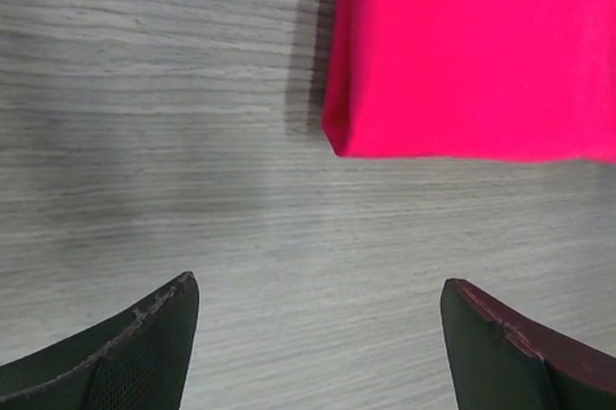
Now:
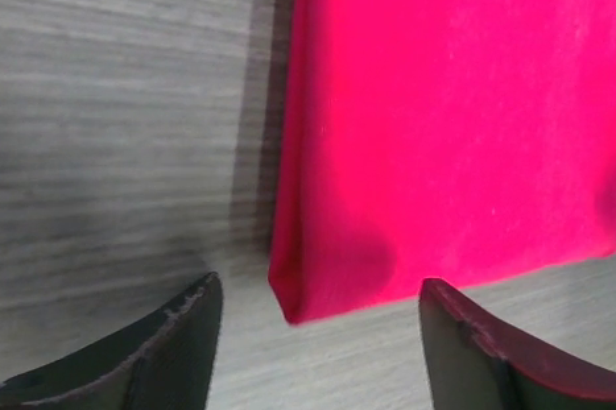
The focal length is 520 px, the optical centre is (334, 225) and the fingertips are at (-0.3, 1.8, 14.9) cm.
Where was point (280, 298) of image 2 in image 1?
[330, 138]
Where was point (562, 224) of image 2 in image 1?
[596, 118]
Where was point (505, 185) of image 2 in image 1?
[537, 68]
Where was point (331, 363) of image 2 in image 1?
[373, 218]
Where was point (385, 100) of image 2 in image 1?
out of view
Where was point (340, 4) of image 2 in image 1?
out of view
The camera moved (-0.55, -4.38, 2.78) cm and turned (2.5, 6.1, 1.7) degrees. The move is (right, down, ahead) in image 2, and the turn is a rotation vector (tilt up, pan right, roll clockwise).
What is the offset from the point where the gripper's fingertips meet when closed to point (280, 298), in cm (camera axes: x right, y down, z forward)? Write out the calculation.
Match in image 1: (330, 138)
Lens distortion: small
With the camera's turn undone = (330, 138) rotated by (-2.5, -6.1, -1.7) degrees = (272, 162)
Parallax in y = 162 - 298 = -136 px
Pixels from centre = 162 - 225 = -63 px
Depth = (focal length × move down - pixels from centre × move ahead) / parallax = (520 × (-4.38) - (-63) × 2.78) / (-136) = (-2277.6 - (-175.14)) / (-136) = -2102.46 / (-136) = 15.5 cm
Right of the camera = (x - centre x) × depth / focal length = (280 - 334) × 15.5 / 520 = -1.6 cm
Down from the camera = (y - centre y) × depth / focal length = (298 - 225) × 15.5 / 520 = 2.2 cm
Offset = (right, down, depth) - fingertips = (-1.6, 2.2, 15.5) - (-0.3, 1.8, 14.9) = (-1.3, 0.4, 0.6) cm
Would closing now pinch that exact spot? yes
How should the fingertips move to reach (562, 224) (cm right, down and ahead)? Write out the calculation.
Match in image 1: (596, 118)
Lens distortion: small
With the camera's turn undone = (596, 118) rotated by (-2.5, -6.1, -1.7) degrees = (525, 139)
Parallax in y = 139 - 224 = -85 px
Pixels from centre = 139 - 225 = -86 px
Depth = (focal length × move down - pixels from centre × move ahead) / parallax = (520 × (-4.38) - (-86) × 2.78) / (-85) = (-2277.6 - (-239.08)) / (-85) = -2038.52 / (-85) = 24.0 cm
Right of the camera = (x - centre x) × depth / focal length = (562 - 334) × 24.0 / 520 = 10.5 cm
Down from the camera = (y - centre y) × depth / focal length = (224 - 225) × 24.0 / 520 = 0.0 cm
Offset = (right, down, depth) - fingertips = (10.5, 0.0, 24.0) - (-0.3, 1.8, 14.9) = (10.8, -1.8, 9.1) cm
Would closing now pinch that exact spot? no
